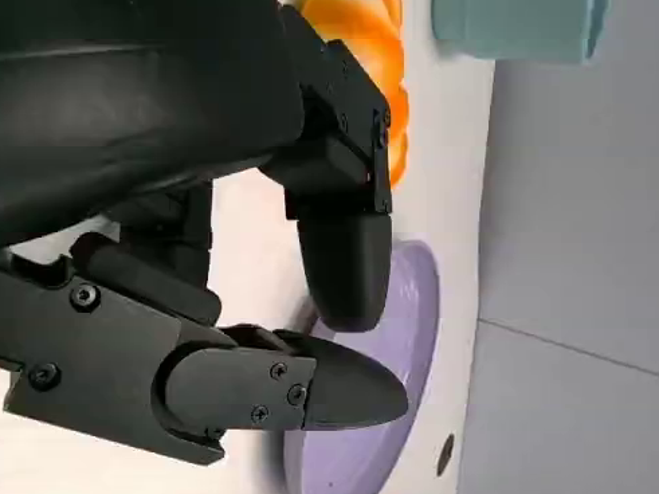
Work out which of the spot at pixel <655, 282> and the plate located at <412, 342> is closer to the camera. the plate located at <412, 342>
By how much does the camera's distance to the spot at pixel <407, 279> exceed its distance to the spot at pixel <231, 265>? 14.7cm
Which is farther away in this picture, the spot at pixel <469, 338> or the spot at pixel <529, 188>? the spot at pixel <469, 338>
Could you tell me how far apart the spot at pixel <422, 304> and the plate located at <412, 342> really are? 3.2cm
